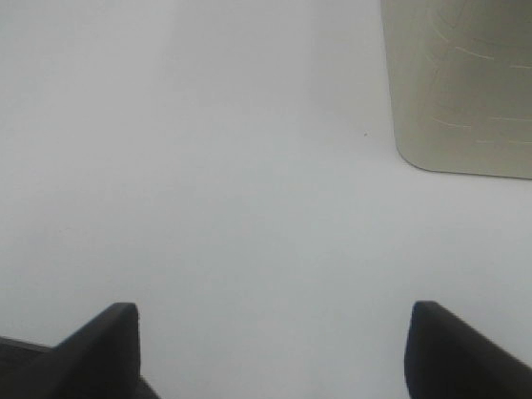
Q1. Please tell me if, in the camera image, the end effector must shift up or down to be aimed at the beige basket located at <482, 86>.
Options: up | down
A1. up

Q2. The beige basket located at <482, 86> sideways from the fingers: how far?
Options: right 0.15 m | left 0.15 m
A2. right 0.15 m

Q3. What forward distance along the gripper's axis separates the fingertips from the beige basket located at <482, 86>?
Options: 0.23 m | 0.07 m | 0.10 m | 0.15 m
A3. 0.23 m

